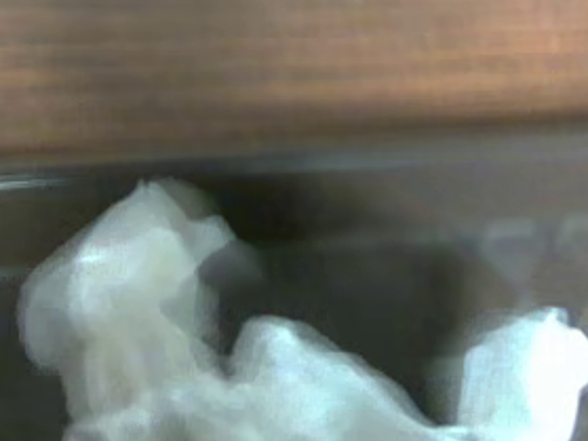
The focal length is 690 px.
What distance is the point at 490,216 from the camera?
14.7cm

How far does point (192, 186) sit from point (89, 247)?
0.89 inches

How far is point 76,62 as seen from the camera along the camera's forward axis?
13.7cm

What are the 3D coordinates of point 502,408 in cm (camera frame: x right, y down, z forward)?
(3.9, 3.6, 12.9)

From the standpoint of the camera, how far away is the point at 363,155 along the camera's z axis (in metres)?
0.14

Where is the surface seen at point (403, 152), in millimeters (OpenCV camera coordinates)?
(23, -14, 146)

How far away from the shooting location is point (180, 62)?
142mm

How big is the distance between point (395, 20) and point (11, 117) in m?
0.08

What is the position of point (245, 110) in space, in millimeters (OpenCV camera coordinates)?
(-10, -22, 142)

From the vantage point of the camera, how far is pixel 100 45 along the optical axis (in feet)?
0.46

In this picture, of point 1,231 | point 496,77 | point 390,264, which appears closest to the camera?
point 1,231

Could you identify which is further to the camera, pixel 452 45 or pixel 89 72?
pixel 452 45

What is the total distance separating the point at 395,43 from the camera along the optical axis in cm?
15.6

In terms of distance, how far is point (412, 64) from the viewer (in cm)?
15.5

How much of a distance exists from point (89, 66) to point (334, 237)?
0.194 feet

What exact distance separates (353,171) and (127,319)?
0.187 feet

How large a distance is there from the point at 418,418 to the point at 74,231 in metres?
0.07

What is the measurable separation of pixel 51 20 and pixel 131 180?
0.134 ft

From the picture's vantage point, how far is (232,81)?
143mm

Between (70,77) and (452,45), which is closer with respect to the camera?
(70,77)

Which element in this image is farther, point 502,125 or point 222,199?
point 502,125

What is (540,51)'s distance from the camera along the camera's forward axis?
164mm

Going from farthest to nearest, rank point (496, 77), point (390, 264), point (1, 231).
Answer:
point (496, 77) > point (390, 264) > point (1, 231)
